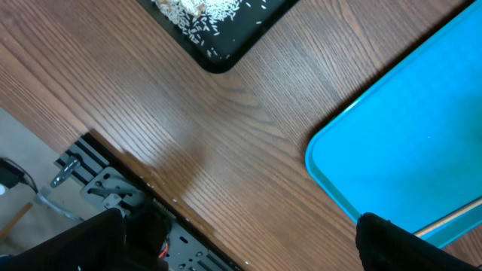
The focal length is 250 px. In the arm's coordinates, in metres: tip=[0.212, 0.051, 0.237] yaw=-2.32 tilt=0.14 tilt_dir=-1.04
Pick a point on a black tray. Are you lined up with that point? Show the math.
Black tray: pixel (239, 31)
Spot straight below the gripper: (234, 103)
Gap right in the picture: about 0.006 m
Gap up in the picture: about 0.090 m
Picture right, in the arm's axes = (cos(yaw), sin(yaw)) = (cos(-2.32), sin(-2.32)) = (-0.681, -0.732)
Picture up, in the arm's axes = (-sin(yaw), cos(yaw)) = (0.732, -0.681)
Move = gap right * picture right + gap up * picture up = 0.006 * (-0.681, -0.732) + 0.090 * (0.732, -0.681) = (0.062, -0.066) m
New position = tip + move = (0.212, 0.051) + (0.062, -0.066) = (0.274, -0.015) m
Distance to move = sqrt(0.062^2 + (-0.066)^2) = 0.091 m
Lined up (within 0.02 m)? 0.091 >= 0.02, so no
